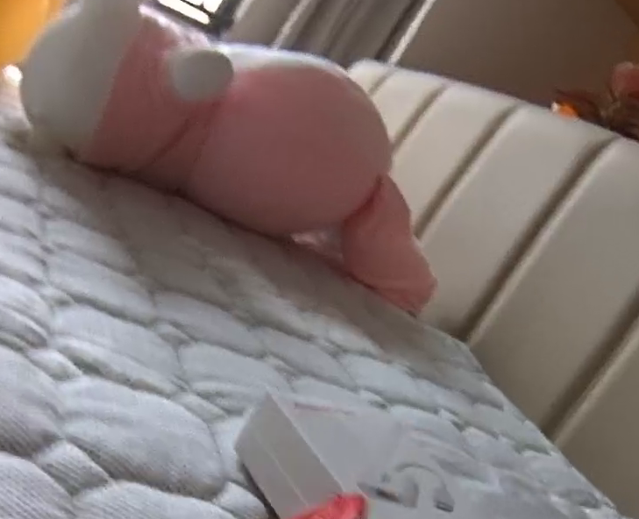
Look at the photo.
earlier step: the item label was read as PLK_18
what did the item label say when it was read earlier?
the label was read as PLK_18.

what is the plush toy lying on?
on the quilted mattress

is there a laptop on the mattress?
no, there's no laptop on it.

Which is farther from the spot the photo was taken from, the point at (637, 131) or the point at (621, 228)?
The point at (637, 131)

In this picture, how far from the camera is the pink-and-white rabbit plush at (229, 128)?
0.622 metres

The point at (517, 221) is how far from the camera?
0.782 metres

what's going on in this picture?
a big pink and white plush toy is lying on a quilted mattress by a cream padded headboard, with a white box in the foreground.

